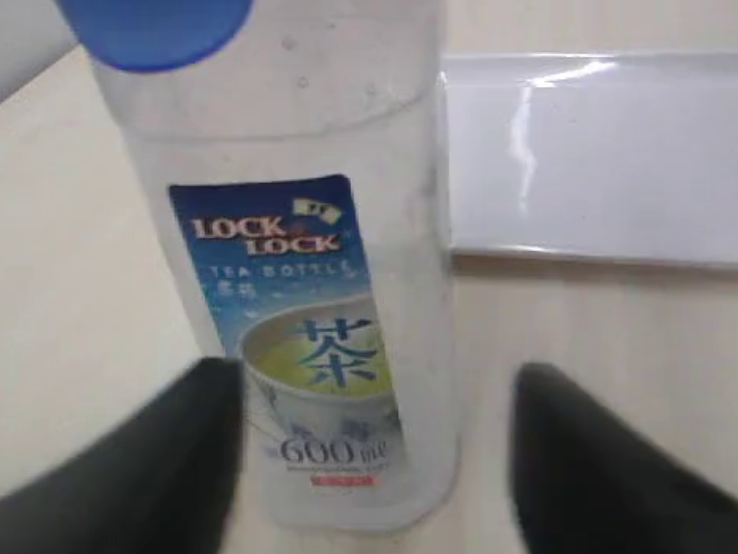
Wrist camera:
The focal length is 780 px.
(1) Camera-to-tray @ (x=672, y=154) range?
Solution: Roughly 34.4 centimeters from the viewpoint.
(2) Tell me whether the spot at pixel (x=305, y=127) is closer to the camera than the spot at pixel (x=242, y=338). Return a boolean.
Solution: true
(3) How far away from the viewer does the tabletop @ (x=703, y=424) sit?
Solution: 23.1 centimeters or so.
(4) Give me the direct distance from the tray @ (x=672, y=154) to the tabletop @ (x=703, y=424).
Solution: Approximately 15.3 centimeters.
(5) how about the spot at pixel (x=134, y=472), is it farther than 4.9 centimeters from the camera
Return a boolean.
Solution: true
